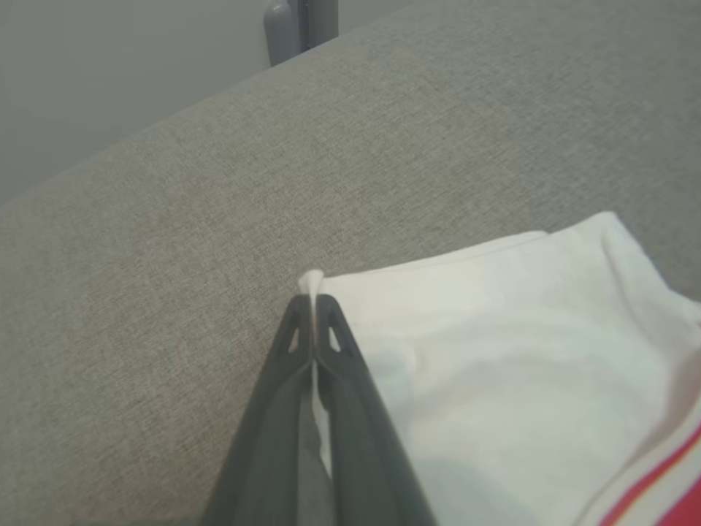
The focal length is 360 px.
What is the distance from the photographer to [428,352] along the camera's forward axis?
0.401ft

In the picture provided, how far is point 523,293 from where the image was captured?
0.131 metres

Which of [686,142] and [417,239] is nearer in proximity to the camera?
[417,239]

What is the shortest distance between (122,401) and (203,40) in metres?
0.420

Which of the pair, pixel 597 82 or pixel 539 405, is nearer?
pixel 539 405

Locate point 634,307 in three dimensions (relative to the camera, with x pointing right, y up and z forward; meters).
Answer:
(0.096, -0.015, 0.129)

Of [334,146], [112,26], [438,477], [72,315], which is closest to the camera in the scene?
[438,477]

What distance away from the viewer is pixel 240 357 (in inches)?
5.11

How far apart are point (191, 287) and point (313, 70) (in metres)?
0.148

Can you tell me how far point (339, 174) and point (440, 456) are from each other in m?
0.118

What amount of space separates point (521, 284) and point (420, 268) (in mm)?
34

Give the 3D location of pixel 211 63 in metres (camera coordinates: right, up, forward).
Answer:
(-0.169, 0.243, 0.421)

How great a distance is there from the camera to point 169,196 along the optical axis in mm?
167

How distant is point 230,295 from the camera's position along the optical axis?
0.462 feet

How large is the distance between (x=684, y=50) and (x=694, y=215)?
0.418 ft

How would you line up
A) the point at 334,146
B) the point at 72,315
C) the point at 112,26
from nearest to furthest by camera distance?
the point at 72,315 < the point at 334,146 < the point at 112,26

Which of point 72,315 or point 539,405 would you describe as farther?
point 72,315

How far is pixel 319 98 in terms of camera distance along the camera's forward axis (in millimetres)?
197

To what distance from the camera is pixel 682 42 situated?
0.217 metres

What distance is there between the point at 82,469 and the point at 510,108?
0.236 m

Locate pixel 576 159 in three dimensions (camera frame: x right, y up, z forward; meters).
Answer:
(0.102, 0.047, 0.171)

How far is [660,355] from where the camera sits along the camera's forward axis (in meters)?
0.123

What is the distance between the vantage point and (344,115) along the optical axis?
188mm
